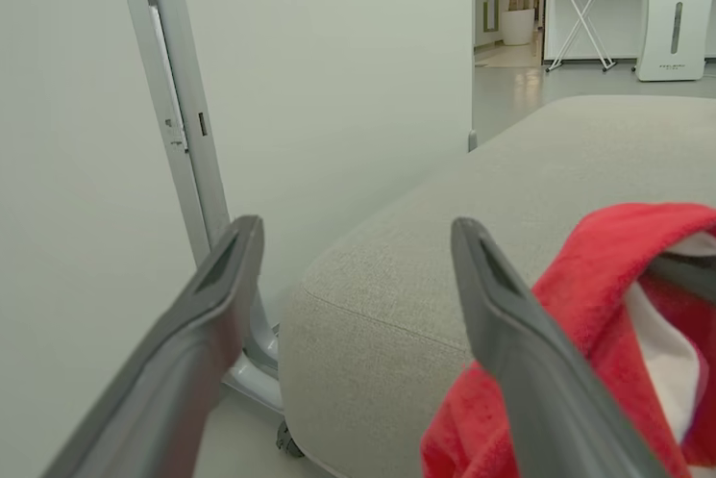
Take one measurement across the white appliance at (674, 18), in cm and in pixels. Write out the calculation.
Physical span ≈ 36.3 cm
Edges: (645, 15), (707, 22)
Span in pixels = √((707 - 645)² + (22 - 15)²) = 62 px
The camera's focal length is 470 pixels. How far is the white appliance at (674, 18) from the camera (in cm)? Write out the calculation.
Depth = focal length · physical span / span in pixels = 470 · 36.3 / 62 = 275.2 cm
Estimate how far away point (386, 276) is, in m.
0.509
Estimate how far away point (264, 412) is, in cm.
79.3
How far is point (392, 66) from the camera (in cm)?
106.9
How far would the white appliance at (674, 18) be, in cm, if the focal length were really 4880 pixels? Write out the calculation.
Depth = focal length · physical span / span in pixels = 4880 · 36.3 / 62 = 2857.2 cm
